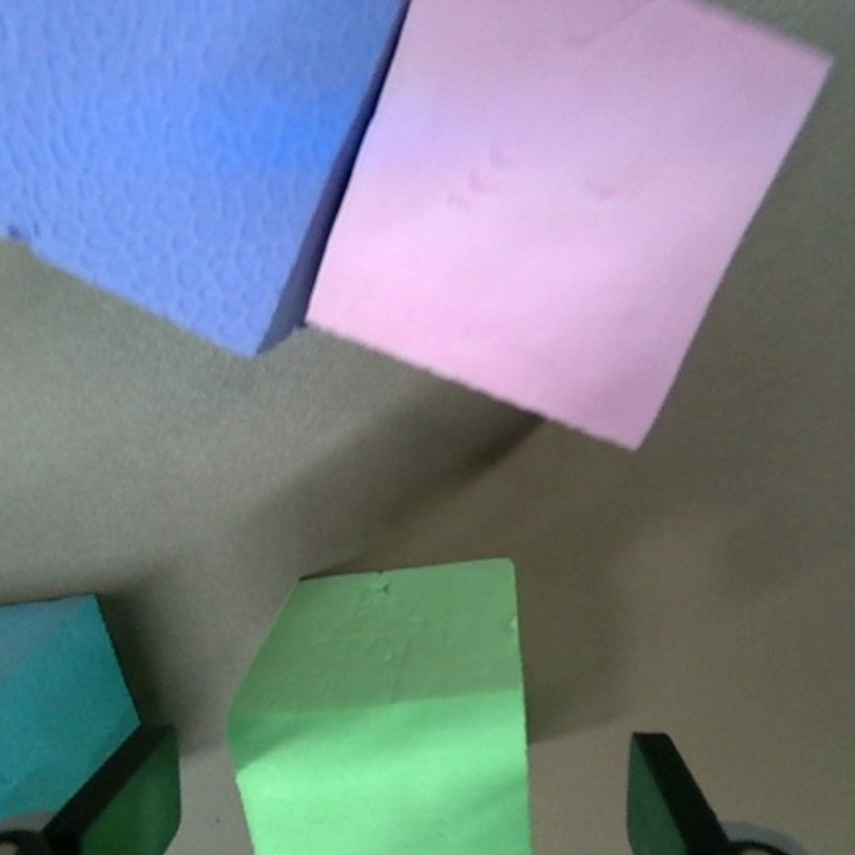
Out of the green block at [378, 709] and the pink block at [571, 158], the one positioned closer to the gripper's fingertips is the green block.
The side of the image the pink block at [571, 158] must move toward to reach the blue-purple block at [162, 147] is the left.
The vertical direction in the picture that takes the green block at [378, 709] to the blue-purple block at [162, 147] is up.
